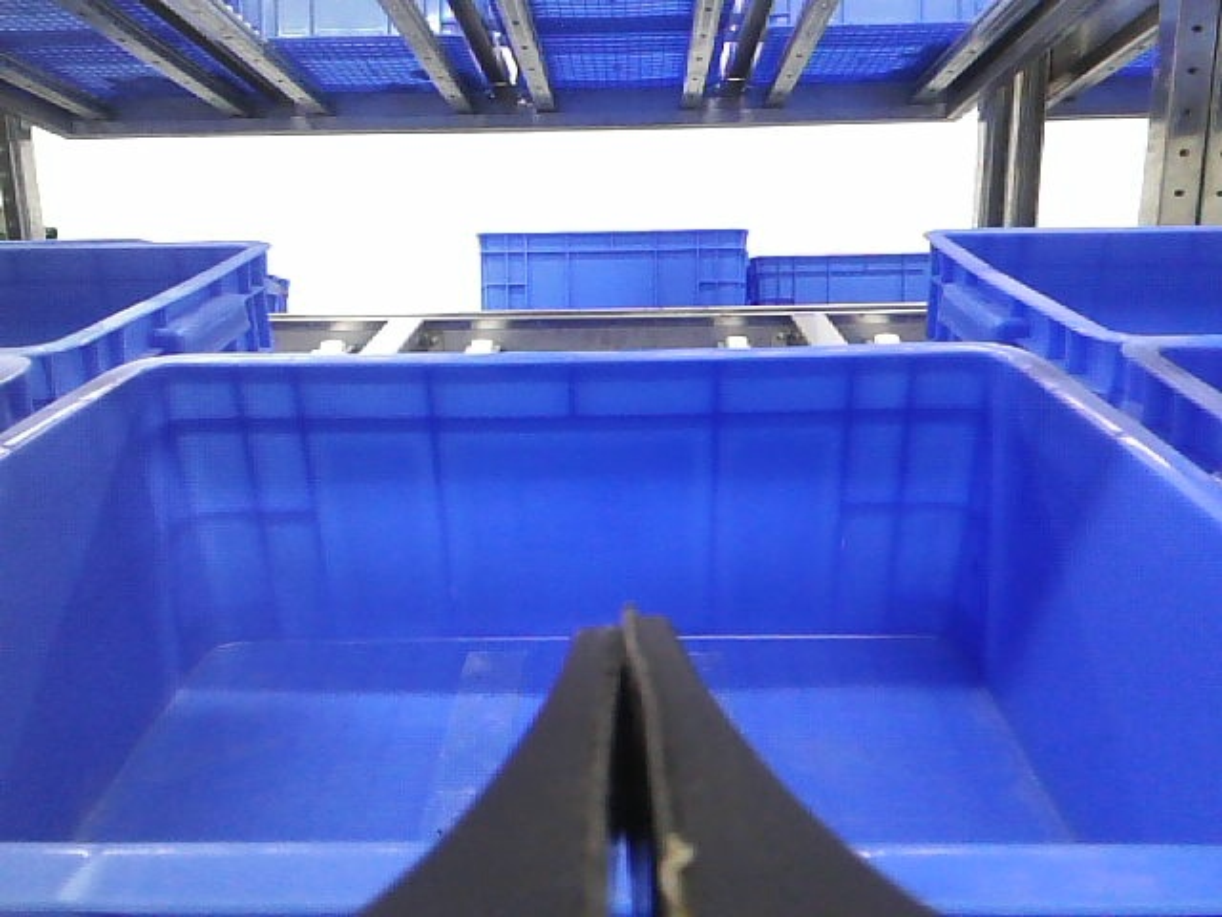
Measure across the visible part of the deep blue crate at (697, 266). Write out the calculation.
Actual span: about 42.9 cm
Edge pixels: (482, 272), (746, 267)
Span in the image = sqrt((746 - 482)^2 + (272 - 267)^2) = 264 px
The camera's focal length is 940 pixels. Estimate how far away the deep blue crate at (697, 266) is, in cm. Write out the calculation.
Depth = focal length * actual span / span in the image = 940 * 42.9 / 264 = 152.8 cm
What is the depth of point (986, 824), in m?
0.389
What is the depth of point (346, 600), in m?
0.502
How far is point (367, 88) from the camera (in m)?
2.010
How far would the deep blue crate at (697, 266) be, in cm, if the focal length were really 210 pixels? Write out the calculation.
Depth = focal length * actual span / span in the image = 210 * 42.9 / 264 = 34.1 cm
